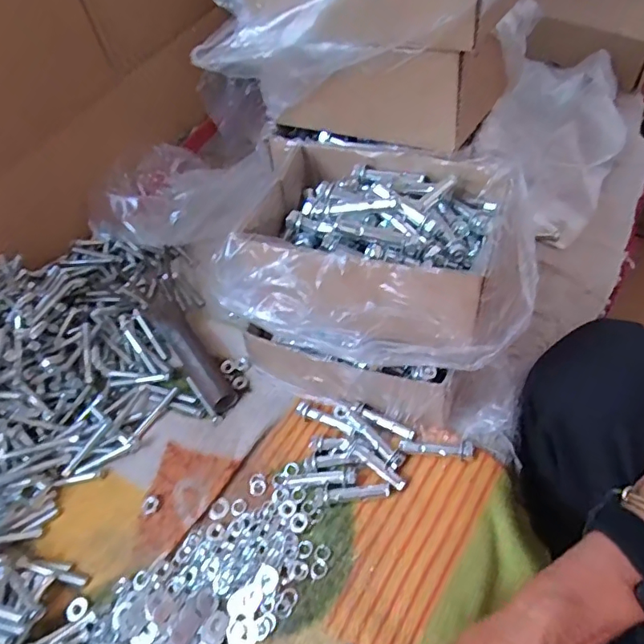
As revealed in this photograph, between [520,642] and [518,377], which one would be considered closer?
[520,642]

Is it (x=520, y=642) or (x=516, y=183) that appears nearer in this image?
(x=520, y=642)

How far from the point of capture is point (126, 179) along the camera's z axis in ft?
1.90

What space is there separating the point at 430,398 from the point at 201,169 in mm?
431

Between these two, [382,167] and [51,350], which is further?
[51,350]

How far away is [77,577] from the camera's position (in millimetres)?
377

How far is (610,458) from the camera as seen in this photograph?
0.35 m

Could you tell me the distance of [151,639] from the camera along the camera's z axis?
34.2cm

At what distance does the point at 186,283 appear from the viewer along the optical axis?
54.9 cm

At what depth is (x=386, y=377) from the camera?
0.37 metres

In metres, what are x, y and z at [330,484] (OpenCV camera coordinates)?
(0.007, 0.126, 0.391)

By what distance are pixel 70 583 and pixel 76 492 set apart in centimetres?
7.4

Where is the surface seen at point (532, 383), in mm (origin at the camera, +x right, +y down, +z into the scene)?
(166, 49, 396)

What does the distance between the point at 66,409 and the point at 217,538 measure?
0.600 feet

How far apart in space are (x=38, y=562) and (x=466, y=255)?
39.3 cm

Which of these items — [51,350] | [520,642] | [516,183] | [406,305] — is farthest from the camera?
[51,350]

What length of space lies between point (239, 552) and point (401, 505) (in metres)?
0.12

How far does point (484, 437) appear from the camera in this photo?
403 mm

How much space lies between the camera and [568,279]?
1.630 feet

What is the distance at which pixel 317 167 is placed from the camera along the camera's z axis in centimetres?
42.0

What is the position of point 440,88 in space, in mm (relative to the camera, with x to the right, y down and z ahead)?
(96, -190, 407)

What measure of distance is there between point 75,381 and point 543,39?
0.68 m

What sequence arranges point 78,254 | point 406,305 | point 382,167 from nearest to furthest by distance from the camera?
1. point 406,305
2. point 382,167
3. point 78,254
